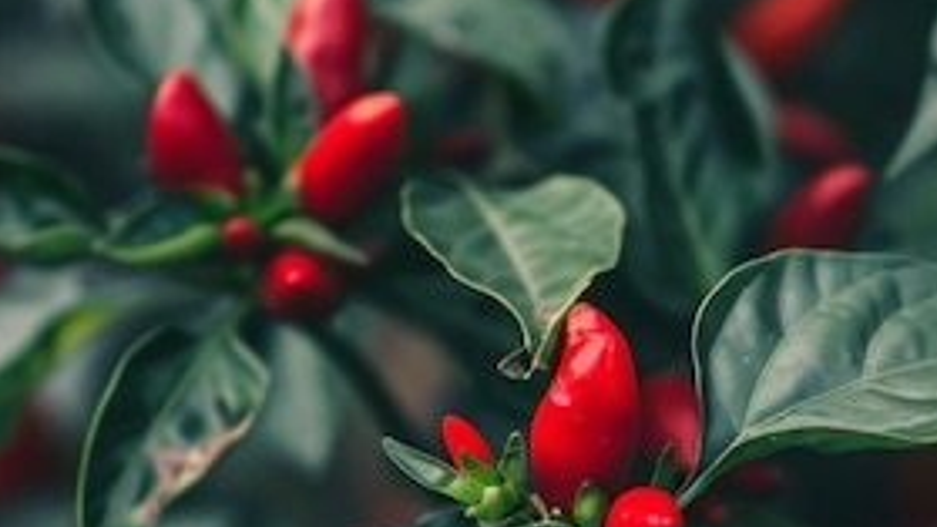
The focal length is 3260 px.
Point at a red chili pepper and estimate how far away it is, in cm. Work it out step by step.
Location: (586, 414)
Edges: (569, 508), (602, 313)
Apparent size = √((602 - 569)² + (508 - 313)²) = 198 px
Physical size ≈ 2.3 cm
Depth = focal length × physical size / apparent size = 3260 × 2.3 / 198 = 37.9 cm
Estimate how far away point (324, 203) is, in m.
0.430
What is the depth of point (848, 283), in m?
0.393
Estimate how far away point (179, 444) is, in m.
0.419
